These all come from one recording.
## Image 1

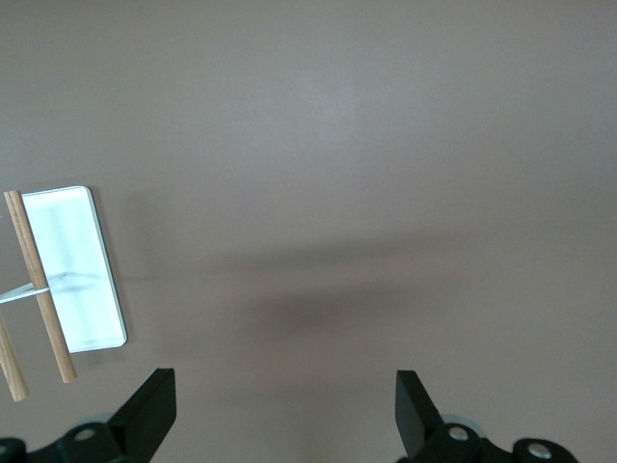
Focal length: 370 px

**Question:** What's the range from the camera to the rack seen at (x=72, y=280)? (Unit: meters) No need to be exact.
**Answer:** 0.54

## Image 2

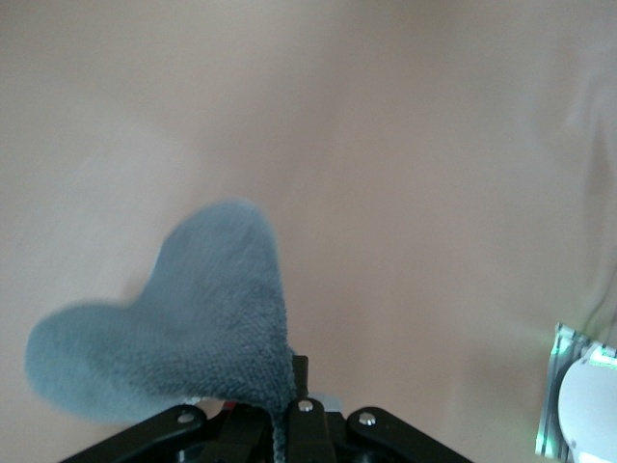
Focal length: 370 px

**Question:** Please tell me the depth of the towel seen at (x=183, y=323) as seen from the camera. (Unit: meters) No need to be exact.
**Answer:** 0.16

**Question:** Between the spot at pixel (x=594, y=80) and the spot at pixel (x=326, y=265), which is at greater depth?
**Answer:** spot at pixel (x=594, y=80)

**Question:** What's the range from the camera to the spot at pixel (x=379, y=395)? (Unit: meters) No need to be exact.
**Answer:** 0.45

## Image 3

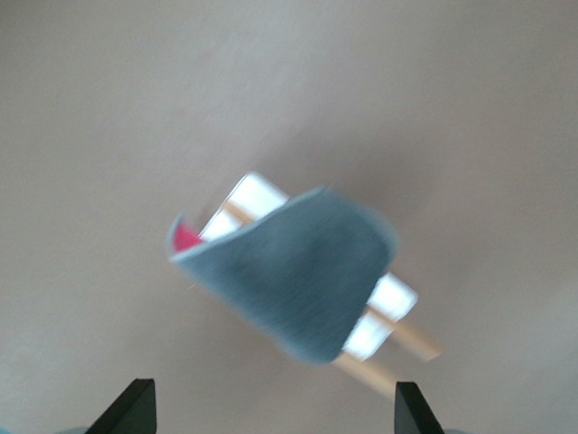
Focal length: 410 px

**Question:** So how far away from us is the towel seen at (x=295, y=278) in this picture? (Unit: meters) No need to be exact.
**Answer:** 0.30

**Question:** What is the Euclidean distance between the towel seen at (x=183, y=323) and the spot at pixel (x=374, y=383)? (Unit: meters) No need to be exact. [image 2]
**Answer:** 0.35

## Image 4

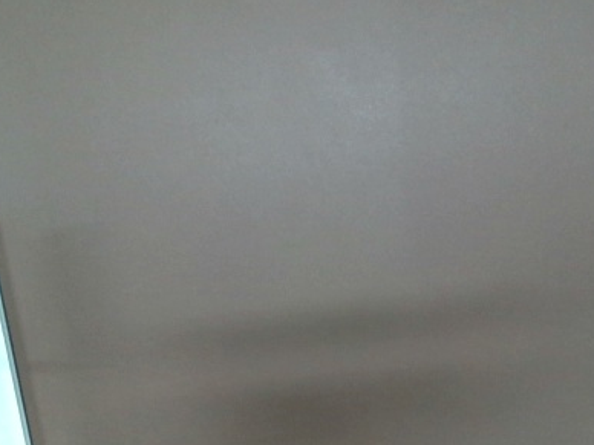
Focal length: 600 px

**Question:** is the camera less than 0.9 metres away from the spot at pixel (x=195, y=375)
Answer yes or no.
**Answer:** Yes

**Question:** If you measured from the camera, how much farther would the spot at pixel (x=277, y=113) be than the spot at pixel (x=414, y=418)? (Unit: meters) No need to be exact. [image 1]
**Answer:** 0.37

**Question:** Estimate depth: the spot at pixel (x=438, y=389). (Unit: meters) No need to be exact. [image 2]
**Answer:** 0.49

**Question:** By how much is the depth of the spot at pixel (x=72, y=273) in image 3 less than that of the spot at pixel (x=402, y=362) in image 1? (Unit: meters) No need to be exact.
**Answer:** 0.13

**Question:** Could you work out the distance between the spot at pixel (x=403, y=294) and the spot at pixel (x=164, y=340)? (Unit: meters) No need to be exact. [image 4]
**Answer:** 0.22

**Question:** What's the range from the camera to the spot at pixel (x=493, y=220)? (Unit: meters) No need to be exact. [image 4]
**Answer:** 0.51

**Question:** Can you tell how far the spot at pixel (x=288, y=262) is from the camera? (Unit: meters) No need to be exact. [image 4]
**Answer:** 0.53

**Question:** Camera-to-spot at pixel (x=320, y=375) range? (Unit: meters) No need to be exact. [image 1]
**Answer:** 0.57

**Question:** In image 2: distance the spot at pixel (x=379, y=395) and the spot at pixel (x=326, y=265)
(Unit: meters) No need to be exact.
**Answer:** 0.17

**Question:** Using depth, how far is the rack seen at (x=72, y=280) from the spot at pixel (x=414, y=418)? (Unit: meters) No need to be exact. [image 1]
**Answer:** 0.57

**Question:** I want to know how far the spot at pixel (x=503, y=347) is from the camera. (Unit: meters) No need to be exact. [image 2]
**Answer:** 0.54

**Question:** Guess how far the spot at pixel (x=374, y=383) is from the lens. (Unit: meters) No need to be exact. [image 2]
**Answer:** 0.45

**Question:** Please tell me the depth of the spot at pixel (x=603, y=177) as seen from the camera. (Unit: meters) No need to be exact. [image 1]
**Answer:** 0.50

